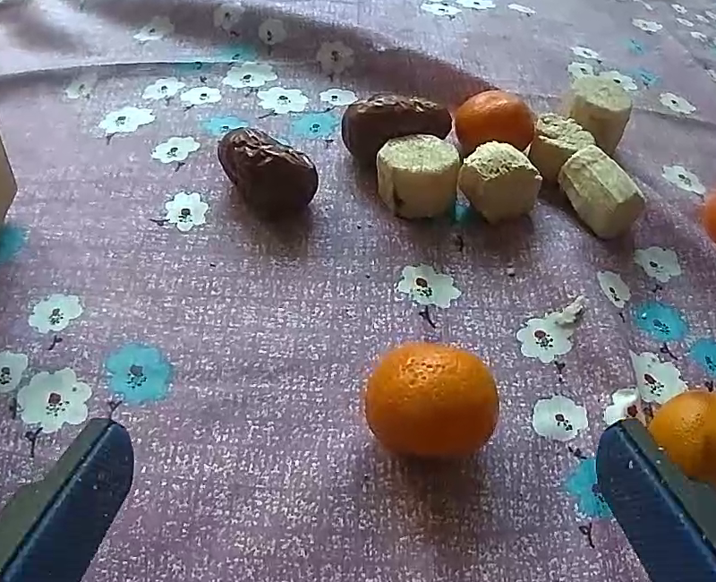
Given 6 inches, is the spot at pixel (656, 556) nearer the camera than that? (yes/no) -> Yes.
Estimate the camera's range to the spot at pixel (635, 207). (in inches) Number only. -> 8.0
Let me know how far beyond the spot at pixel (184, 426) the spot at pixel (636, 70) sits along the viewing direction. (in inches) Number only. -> 6.3
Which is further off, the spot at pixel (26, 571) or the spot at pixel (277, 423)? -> spot at pixel (277, 423)
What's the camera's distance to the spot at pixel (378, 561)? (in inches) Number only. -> 5.3
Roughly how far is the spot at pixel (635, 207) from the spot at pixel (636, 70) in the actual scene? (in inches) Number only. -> 7.0
